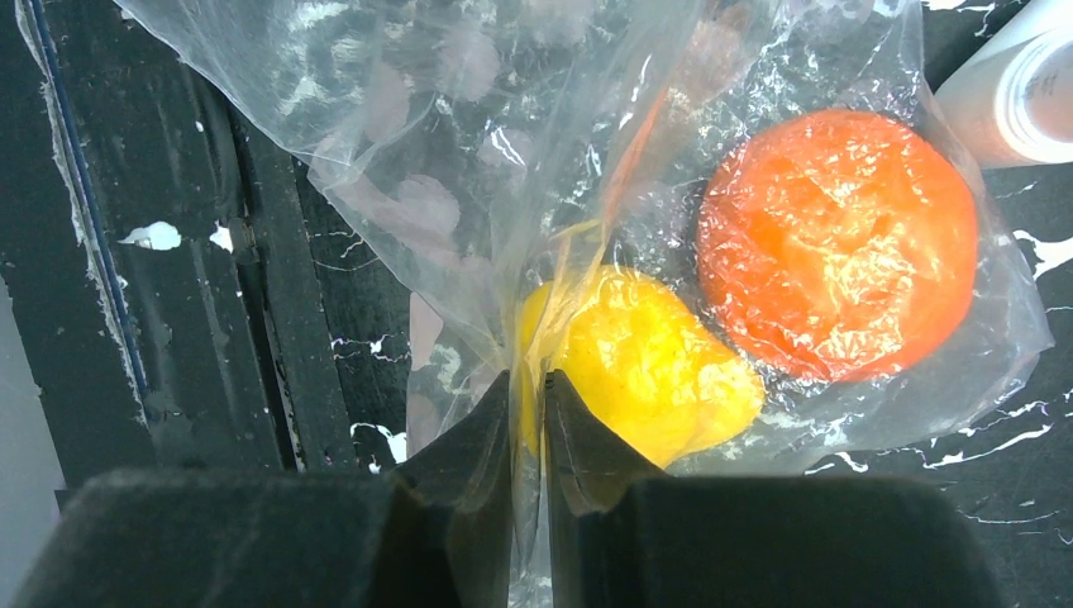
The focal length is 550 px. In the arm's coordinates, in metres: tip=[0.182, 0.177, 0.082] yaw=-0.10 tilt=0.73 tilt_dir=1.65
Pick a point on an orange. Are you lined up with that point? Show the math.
Orange: pixel (837, 228)
Spot straight below the gripper: (538, 365)
Error right in the image: about 0.084 m
Error up in the image: about 0.041 m
Image right, in the arm's axes = (cos(yaw), sin(yaw)) = (cos(-0.10), sin(-0.10)) = (0.995, -0.100)
Image up, in the arm's axes = (-sin(yaw), cos(yaw)) = (0.100, 0.995)
Move = error right * image right + error up * image up = 0.084 * (0.995, -0.100) + 0.041 * (0.100, 0.995) = (0.088, 0.032) m
Target = tip + move = (0.182, 0.177) + (0.088, 0.032) = (0.270, 0.209) m
Length of the move = sqrt(0.088^2 + 0.032^2) = 0.094 m
Lined up (within 0.02 m)? 0.094 >= 0.02, so no
